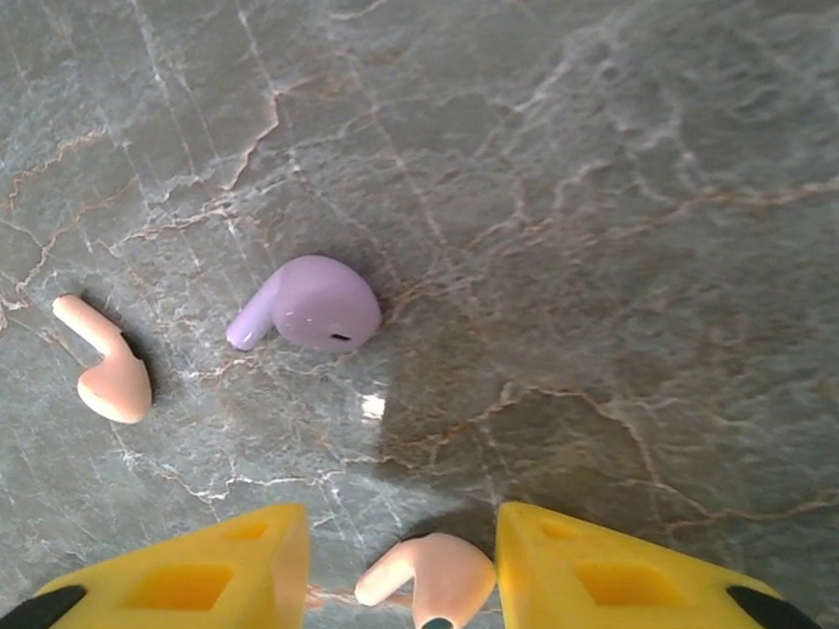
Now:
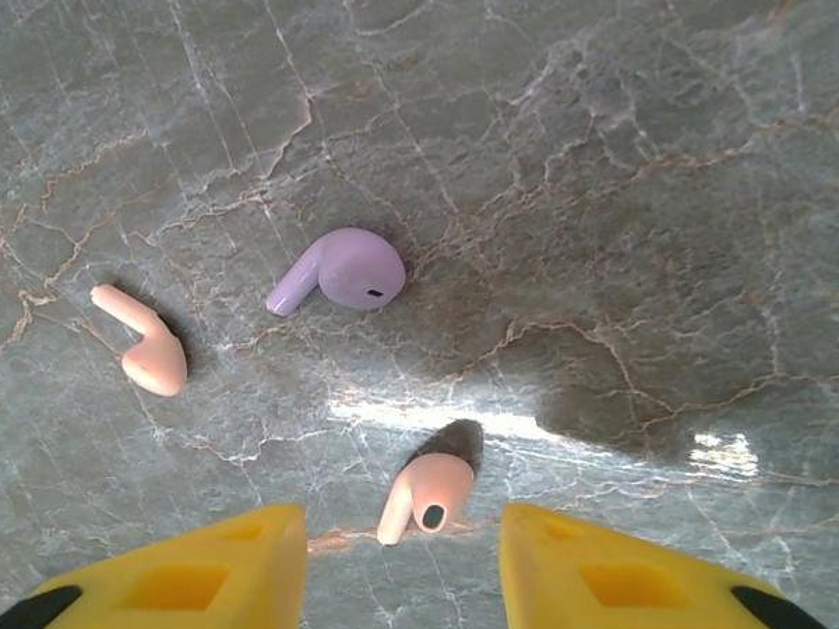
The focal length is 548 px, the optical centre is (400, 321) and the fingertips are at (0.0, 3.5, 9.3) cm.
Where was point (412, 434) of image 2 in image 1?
[390, 496]
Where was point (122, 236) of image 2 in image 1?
[86, 244]
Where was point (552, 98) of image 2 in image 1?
[568, 104]
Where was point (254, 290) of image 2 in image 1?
[219, 316]
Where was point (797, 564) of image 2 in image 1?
out of view
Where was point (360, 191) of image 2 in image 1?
[333, 211]
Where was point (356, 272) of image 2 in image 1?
[316, 312]
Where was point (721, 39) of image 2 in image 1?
[810, 28]
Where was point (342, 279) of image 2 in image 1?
[304, 318]
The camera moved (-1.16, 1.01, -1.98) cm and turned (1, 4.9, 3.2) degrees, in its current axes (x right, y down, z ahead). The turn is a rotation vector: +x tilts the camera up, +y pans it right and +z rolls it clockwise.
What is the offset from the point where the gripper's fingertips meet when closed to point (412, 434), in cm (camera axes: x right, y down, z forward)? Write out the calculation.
Match in image 1: (390, 496)
Lens distortion: small
Corrected for the turn = (390, 496) rotated by (-1, -4.9, -3.2) degrees = (353, 509)
Parallax in y = 509 - 434 = 75 px
Pixels from centre = 509 - 321 = 188 px
Depth = (focal length * move down - pixels from centre * move ahead) / parallax = (548 * 1.01 - 188 * (-1.98)) / 75 = (553.48 - (-372.24)) / 75 = 925.72 / 75 = 12.3 cm
Right of the camera = (x - centre x) * depth / focal length = (412 - 400) * 12.3 / 548 = 0.3 cm
Down from the camera = (y - centre y) * depth / focal length = (434 - 321) * 12.3 / 548 = 2.5 cm
From the fingertips = (right, down, depth) - fingertips = (0.3, 2.5, 12.3) - (0.0, 3.5, 9.3) = (0.3, -1.0, 3.0) cm
Between the fingers? no
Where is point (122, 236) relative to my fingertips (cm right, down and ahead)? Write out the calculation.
Match in image 1: (86, 244)
Lens distortion: small
Corrected for the turn = (86, 244) rotated by (-1, -4.9, -3.2) degrees = (17, 270)
Parallax in x = 17 - 122 = -105 px
Pixels from centre = 17 - 400 = -383 px
Depth = (focal length * move right - pixels from centre * move ahead) / parallax = (548 * (-1.16) - (-383) * (-1.98)) / (-105) = (-635.68 - 758.34) / (-105) = -1394.02 / (-105) = 13.3 cm
Right of the camera = (x - centre x) * depth / focal length = (122 - 400) * 13.3 / 548 = -6.7 cm
Down from the camera = (y - centre y) * depth / focal length = (236 - 321) * 13.3 / 548 = -2.1 cm
From the fingertips = (right, down, depth) - fingertips = (-6.7, -2.1, 13.3) - (0.0, 3.5, 9.3) = (-6.7, -5.6, 4.0) cm
Between the fingers? no
